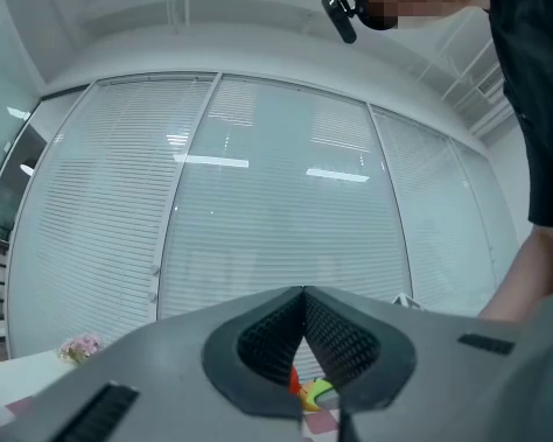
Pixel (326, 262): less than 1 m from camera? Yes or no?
yes
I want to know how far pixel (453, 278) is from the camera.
roughly 0.767 m
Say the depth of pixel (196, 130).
roughly 0.795 m
